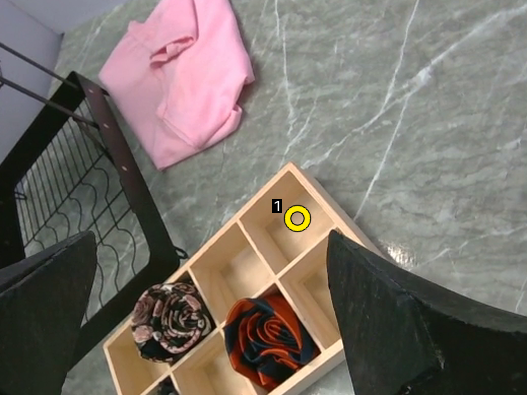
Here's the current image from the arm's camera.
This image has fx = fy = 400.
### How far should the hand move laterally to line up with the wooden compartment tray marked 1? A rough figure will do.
Taken left-right from the claw, the wooden compartment tray marked 1 is located 8 centimeters right.

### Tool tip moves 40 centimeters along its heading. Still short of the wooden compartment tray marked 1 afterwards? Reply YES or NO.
NO

